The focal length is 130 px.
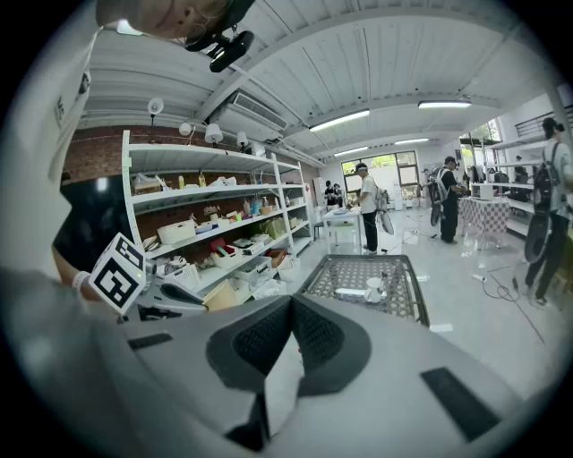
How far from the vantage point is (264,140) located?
9.036 feet

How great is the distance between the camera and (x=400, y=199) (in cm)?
492.2

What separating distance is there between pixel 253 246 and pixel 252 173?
1.494 metres

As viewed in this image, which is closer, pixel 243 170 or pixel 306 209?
pixel 243 170

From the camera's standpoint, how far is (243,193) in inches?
83.80

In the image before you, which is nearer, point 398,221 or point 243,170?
point 243,170

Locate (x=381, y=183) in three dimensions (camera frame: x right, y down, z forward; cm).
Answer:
(401.0, -194.7, 511.2)

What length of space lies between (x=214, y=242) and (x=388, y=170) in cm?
668.8

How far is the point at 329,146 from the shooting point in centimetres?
422.3

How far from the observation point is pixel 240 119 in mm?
1735

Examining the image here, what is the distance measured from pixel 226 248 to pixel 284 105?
2469mm

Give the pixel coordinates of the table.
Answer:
(367,278)

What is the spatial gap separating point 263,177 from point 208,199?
142.5 centimetres

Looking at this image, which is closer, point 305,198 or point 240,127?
point 240,127

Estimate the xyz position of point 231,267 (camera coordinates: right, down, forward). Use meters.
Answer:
(-0.627, 0.425, 1.353)

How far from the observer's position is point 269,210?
1.897 metres

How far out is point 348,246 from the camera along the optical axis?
274.8 cm

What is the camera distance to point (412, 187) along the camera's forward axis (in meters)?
4.654
